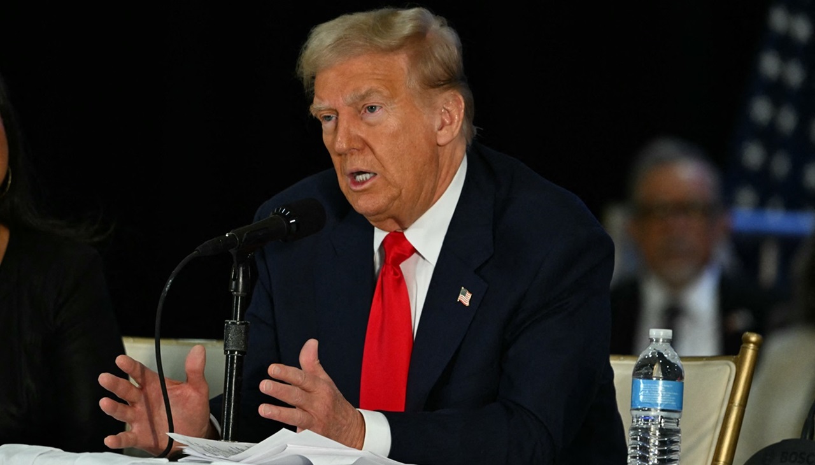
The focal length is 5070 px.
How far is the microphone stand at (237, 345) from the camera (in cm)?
677.1
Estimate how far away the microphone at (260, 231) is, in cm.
683.7
